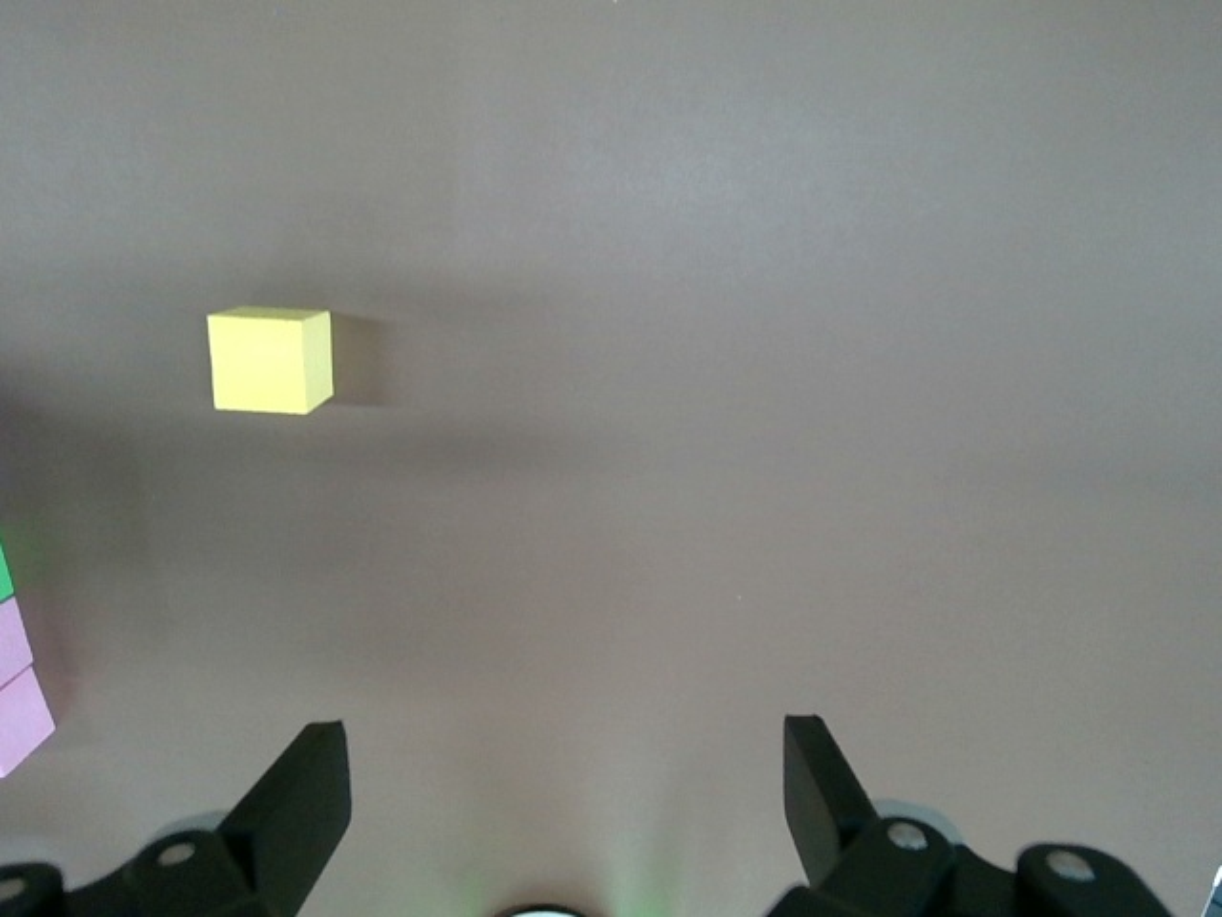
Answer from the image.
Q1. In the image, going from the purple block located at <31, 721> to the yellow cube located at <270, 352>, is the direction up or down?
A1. up

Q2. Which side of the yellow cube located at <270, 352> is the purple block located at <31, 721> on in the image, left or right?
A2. left

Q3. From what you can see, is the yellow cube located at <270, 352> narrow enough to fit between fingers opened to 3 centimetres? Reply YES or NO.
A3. NO

